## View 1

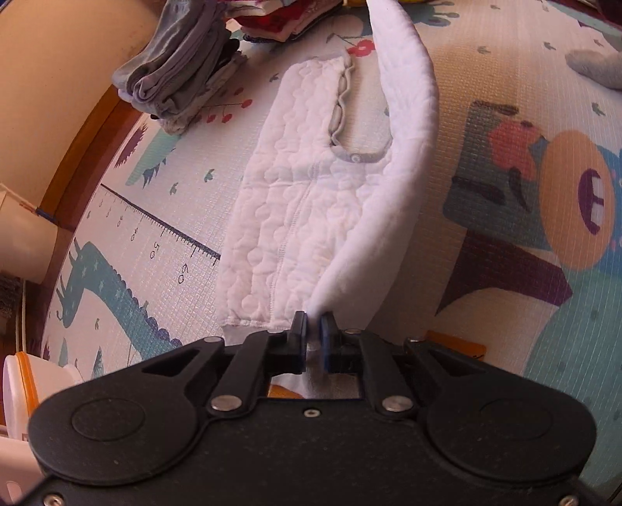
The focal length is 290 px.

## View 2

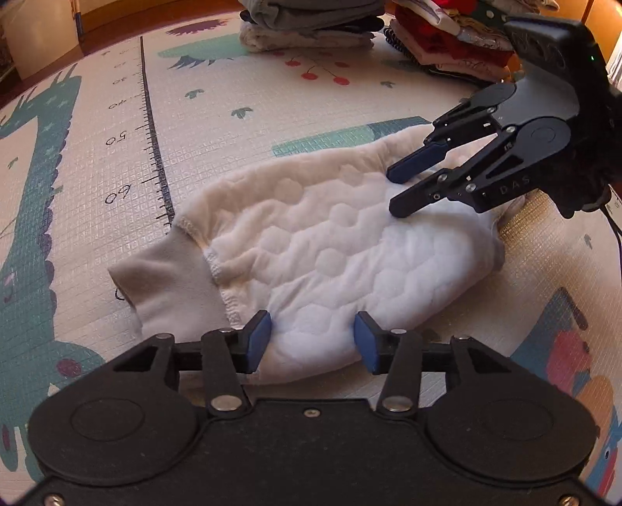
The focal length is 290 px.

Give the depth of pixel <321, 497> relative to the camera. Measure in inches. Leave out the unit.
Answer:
1.4
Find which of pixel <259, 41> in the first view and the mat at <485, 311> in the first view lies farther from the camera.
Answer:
pixel <259, 41> in the first view
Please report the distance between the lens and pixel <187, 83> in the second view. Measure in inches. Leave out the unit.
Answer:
11.8
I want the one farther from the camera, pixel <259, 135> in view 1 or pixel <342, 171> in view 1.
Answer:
pixel <259, 135> in view 1
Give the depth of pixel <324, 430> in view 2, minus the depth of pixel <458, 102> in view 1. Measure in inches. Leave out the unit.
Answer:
-9.5
